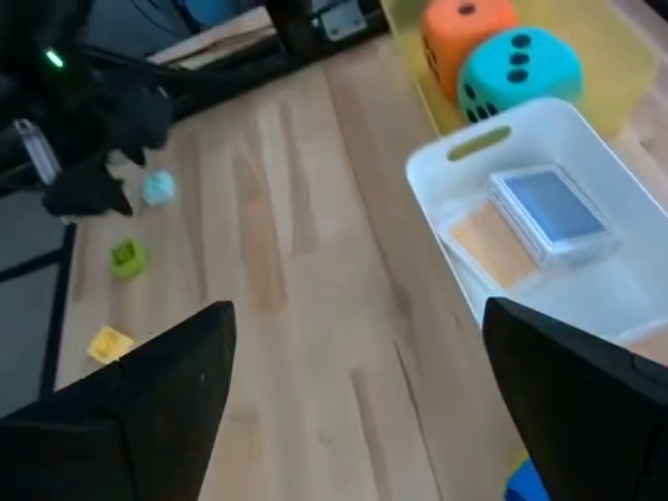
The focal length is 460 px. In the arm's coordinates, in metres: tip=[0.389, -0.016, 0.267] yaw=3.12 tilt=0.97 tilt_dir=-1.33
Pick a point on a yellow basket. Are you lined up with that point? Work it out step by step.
Yellow basket: at (618, 60)
Where the gripper would land if lowered vertically: (477, 462)
Offset right in the image ≈ 0.173 m
Offset up in the image ≈ 0.295 m
Image right, in the arm's axes = (cos(yaw), sin(yaw)) = (cos(3.12), sin(3.12)) = (-1.000, 0.022)
Image up, in the arm's axes = (-sin(yaw), cos(yaw)) = (-0.022, -1.000)
Move = offset right × image right + offset up × image up = 0.173 × (-1.000, 0.022) + 0.295 × (-0.022, -1.000) = (-0.179, -0.291) m
Target = tip + move = (0.389, -0.016) + (-0.179, -0.291) = (0.210, -0.307) m
Distance to move = √((-0.179)² + (-0.291)²) = 0.342 m
Lined up (within 0.02 m)? 0.342 ≥ 0.02, so no
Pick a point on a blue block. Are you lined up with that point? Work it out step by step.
Blue block: at (522, 67)
Where the gripper would land if lowered vertically: (477, 462)
Offset right in the image ≈ 0.095 m
Offset up in the image ≈ 0.289 m
Image right, in the arm's axes = (cos(yaw), sin(yaw)) = (cos(3.12), sin(3.12)) = (-1.000, 0.022)
Image up, in the arm's axes = (-sin(yaw), cos(yaw)) = (-0.022, -1.000)
Move = offset right × image right + offset up × image up = 0.095 × (-1.000, 0.022) + 0.289 × (-0.022, -1.000) = (-0.101, -0.287) m
Target = tip + move = (0.389, -0.016) + (-0.101, -0.287) = (0.288, -0.303) m
Distance to move = √((-0.101)² + (-0.287)²) = 0.304 m
Lined up (within 0.02 m)? 0.304 ≥ 0.02, so no
